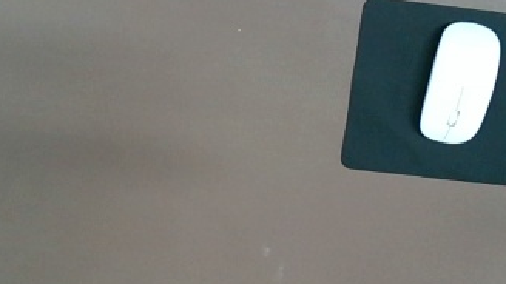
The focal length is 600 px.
- Pushing the mouse leftward: does that bring it nearer the image centre?
- Yes.
- If a pan meant to centre the mouse went the right way but far too far, which edge of the view would the mouse drift toward, left or right?
- Left.
